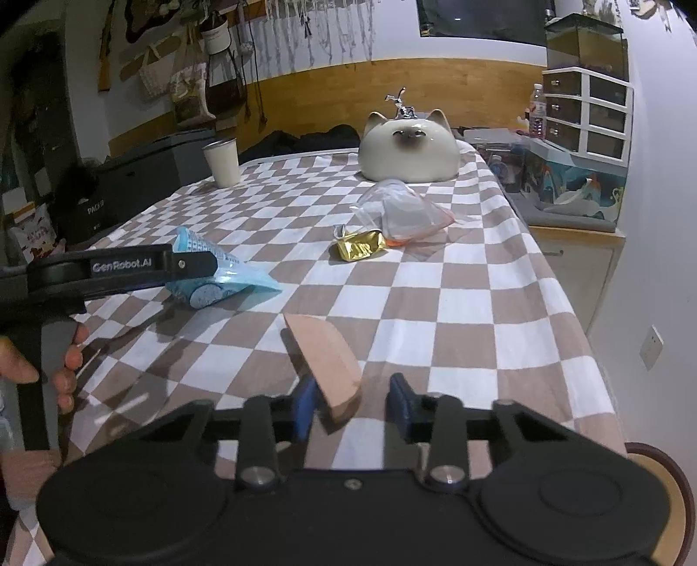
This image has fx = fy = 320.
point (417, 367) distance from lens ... 17.9 cm
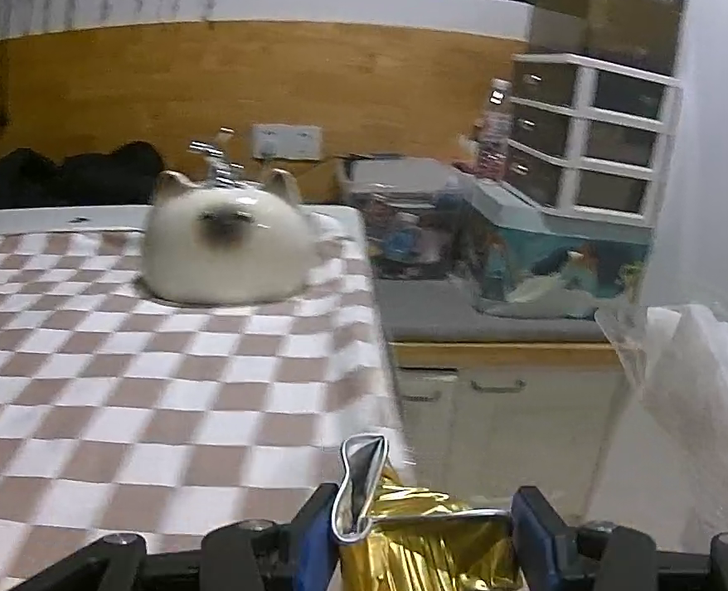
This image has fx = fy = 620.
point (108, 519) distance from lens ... 29.3 cm
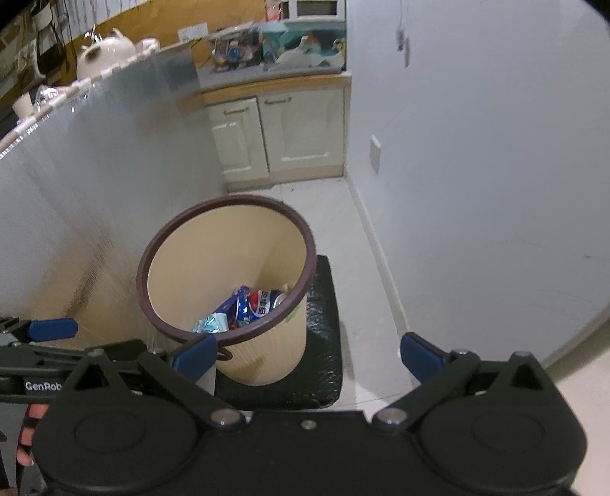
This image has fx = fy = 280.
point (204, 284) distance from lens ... 49.7 cm
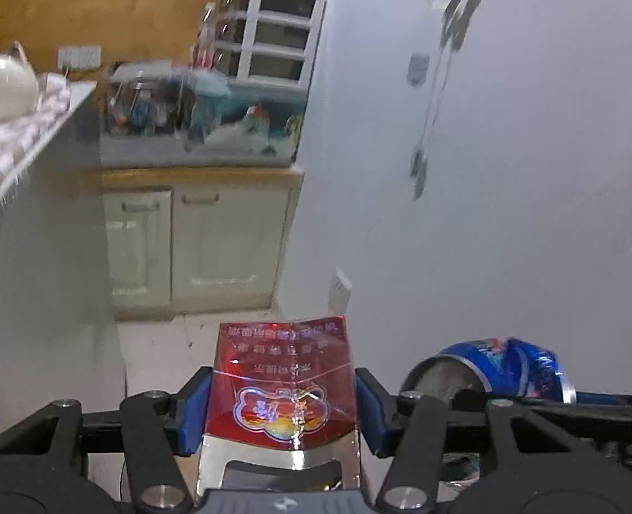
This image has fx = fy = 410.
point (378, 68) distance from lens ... 79.0 cm
